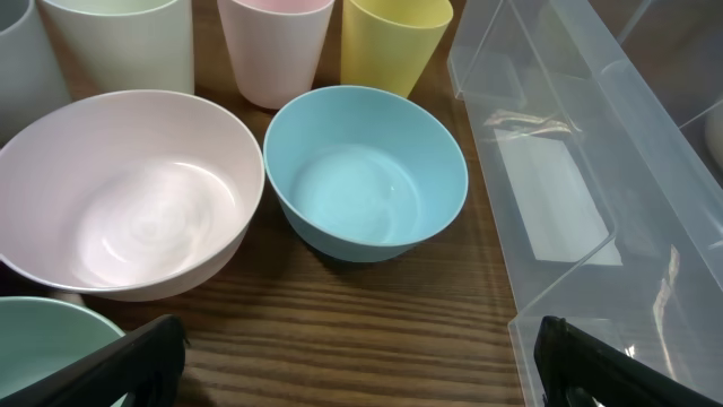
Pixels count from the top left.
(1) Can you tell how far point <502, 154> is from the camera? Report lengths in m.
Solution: The distance from the camera to point <502, 154> is 0.255 meters.
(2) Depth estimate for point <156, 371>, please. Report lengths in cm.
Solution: The camera sees point <156, 371> at a depth of 8.3 centimeters.
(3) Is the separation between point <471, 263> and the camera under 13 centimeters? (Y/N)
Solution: N
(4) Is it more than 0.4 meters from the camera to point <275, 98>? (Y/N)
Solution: N
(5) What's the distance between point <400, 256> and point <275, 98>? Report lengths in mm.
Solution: The 3D distance between point <400, 256> and point <275, 98> comes to 147 millimeters.
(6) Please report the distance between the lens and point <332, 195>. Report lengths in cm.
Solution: Point <332, 195> has a depth from the camera of 24.7 centimeters.
